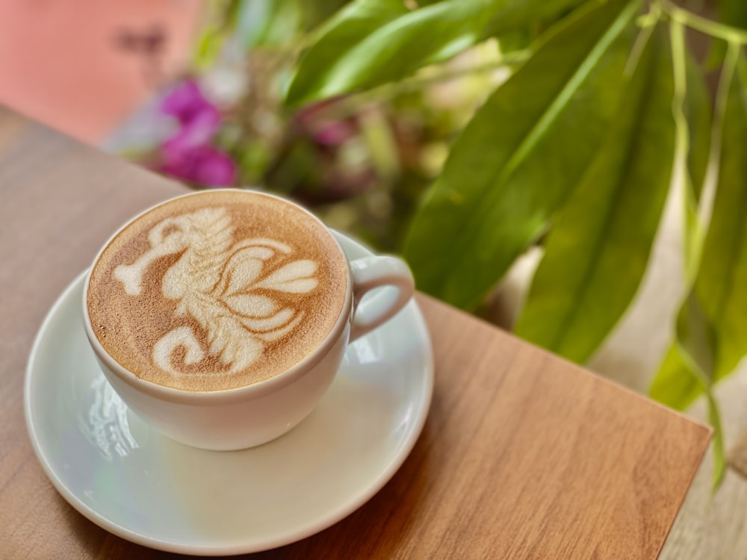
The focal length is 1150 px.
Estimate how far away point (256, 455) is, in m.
0.426
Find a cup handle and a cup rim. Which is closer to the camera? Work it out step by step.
Cup handle: at (382, 299), depth ≈ 44.7 cm
Cup rim: at (229, 392), depth ≈ 38.6 cm
Comparison: 38.6 < 44.7
Answer: cup rim
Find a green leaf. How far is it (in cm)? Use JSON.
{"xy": [607, 221], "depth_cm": 56.4}
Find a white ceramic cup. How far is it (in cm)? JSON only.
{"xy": [269, 394], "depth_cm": 39.2}
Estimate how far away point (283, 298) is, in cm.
41.4
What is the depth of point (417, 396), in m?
0.442
